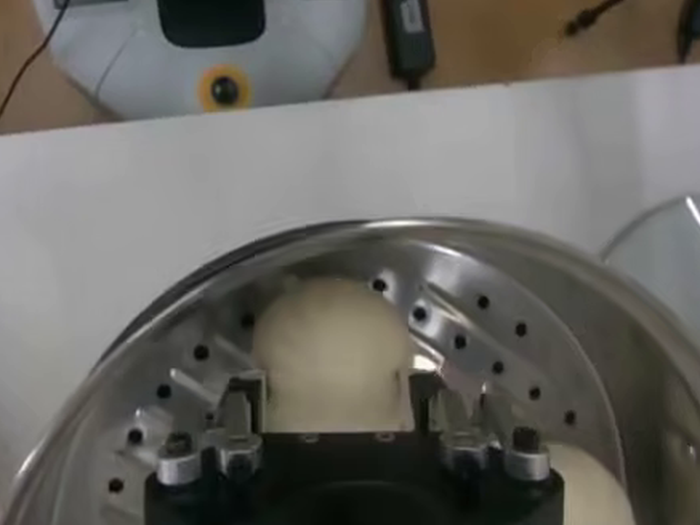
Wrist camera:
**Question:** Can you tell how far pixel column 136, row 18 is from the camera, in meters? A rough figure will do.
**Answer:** Around 0.82 meters.

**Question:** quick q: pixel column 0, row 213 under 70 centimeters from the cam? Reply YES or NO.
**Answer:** YES

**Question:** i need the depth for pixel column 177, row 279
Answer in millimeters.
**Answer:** The camera is 368 millimeters from pixel column 177, row 279.

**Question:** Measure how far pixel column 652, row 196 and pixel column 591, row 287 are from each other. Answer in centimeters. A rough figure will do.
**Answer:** ~32 centimeters

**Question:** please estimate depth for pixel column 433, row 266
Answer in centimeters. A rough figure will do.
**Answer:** It's roughly 25 centimeters from the lens.

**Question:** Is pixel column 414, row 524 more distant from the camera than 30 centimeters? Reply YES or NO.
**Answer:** NO

